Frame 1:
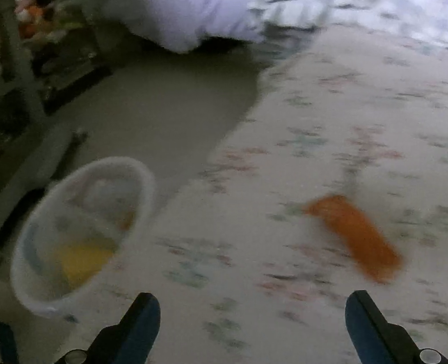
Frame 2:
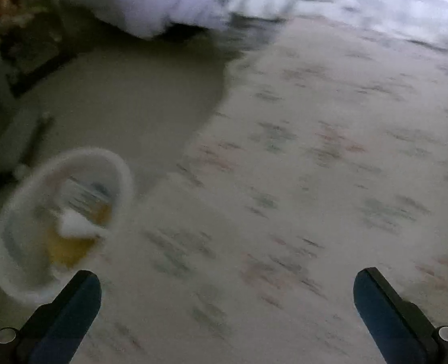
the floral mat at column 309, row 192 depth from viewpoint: 20.0 centimetres
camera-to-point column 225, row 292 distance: 16.6 centimetres
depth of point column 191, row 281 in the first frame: 17.1 centimetres
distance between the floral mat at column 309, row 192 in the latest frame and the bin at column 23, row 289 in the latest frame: 25.3 centimetres
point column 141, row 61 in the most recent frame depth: 108.1 centimetres
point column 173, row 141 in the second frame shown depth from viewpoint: 72.6 centimetres
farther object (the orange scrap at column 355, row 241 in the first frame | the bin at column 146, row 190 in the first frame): the bin
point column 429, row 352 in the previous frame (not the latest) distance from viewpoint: 5.7 centimetres
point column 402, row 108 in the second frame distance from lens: 23.3 centimetres
